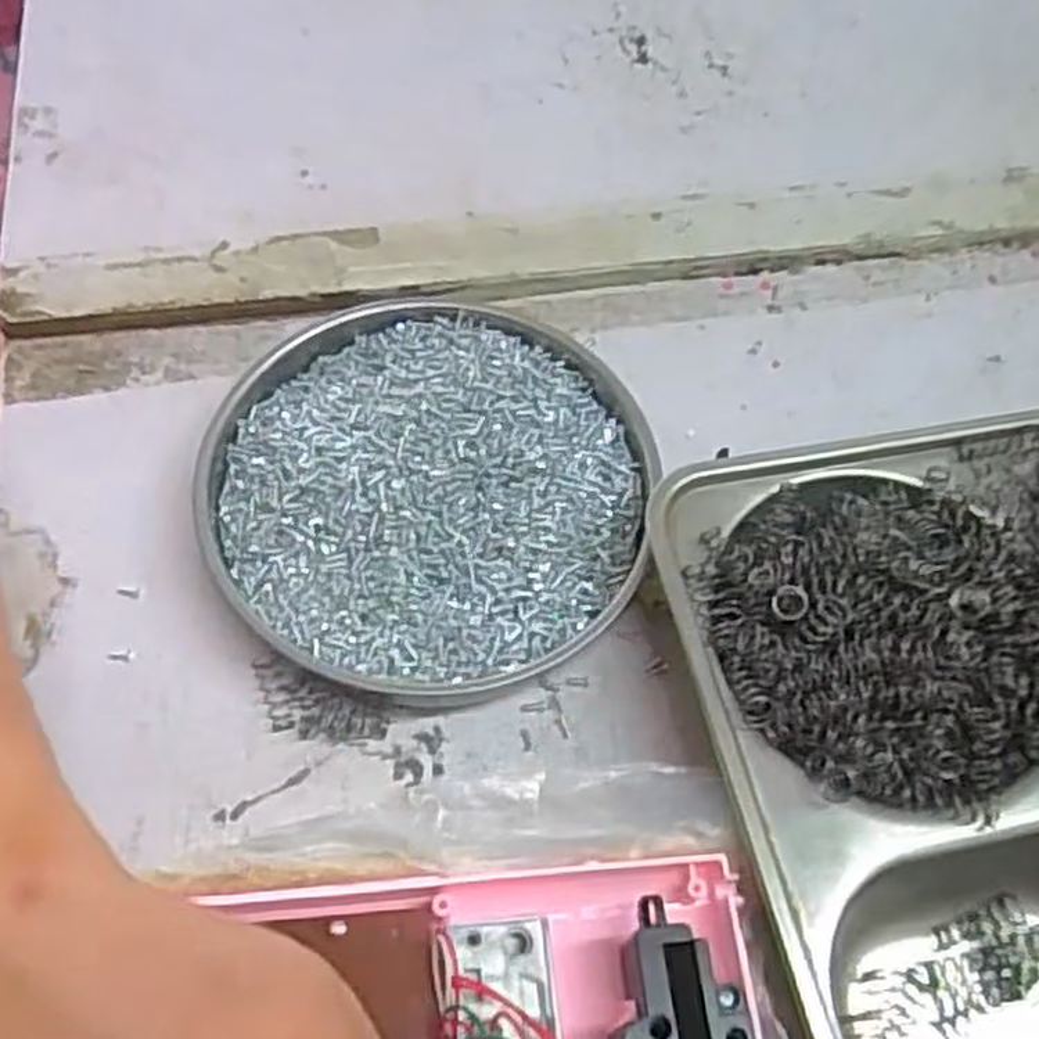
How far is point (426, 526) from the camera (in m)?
0.306
